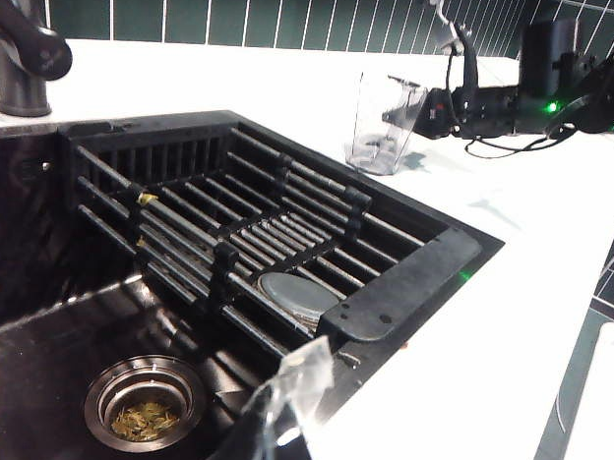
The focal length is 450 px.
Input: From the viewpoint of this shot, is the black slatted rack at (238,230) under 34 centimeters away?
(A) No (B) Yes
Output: A
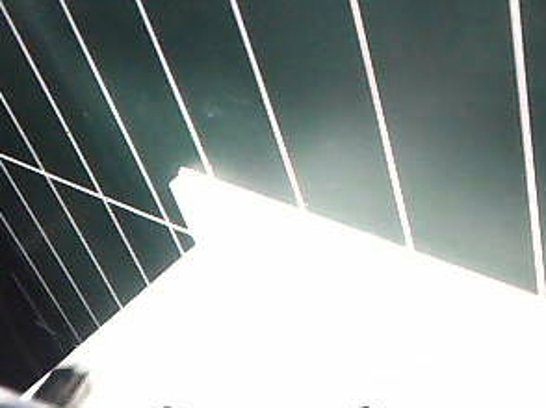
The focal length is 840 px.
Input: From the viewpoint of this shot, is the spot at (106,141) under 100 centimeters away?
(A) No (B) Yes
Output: B
